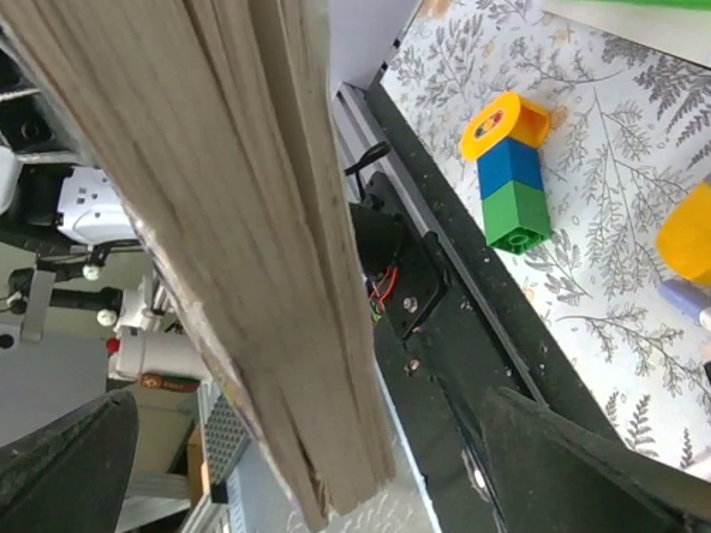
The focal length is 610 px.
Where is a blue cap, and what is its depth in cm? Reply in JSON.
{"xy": [691, 300], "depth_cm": 32.1}
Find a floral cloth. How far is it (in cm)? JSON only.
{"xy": [657, 122], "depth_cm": 37.2}
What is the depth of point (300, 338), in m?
0.14
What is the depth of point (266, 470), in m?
0.78
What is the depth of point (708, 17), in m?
0.34
